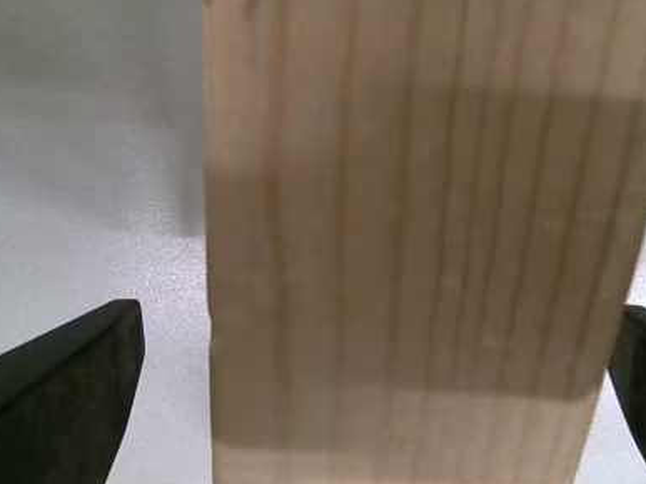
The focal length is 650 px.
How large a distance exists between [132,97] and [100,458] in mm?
61

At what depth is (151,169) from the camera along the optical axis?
12.2cm

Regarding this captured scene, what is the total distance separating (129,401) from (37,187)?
1.91 inches

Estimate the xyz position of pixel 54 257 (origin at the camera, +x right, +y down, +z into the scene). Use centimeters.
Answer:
(-5.4, 0.3, 13.2)

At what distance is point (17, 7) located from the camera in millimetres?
109

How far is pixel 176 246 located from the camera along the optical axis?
129 mm

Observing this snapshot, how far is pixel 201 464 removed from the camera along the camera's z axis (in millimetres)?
157

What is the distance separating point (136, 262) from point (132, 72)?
0.039m

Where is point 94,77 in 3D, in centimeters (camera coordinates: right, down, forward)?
(-4.1, -2.9, 11.4)

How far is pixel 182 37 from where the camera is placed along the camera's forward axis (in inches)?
4.35

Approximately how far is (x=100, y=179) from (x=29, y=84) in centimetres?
2.1

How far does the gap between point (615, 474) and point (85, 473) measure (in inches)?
4.72

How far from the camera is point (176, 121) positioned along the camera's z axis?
0.385ft

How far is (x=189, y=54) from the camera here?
0.112 metres

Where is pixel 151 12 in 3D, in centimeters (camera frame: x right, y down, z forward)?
(-2.9, -3.9, 10.9)

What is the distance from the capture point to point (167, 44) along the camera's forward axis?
0.365ft

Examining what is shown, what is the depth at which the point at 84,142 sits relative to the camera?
0.120 m
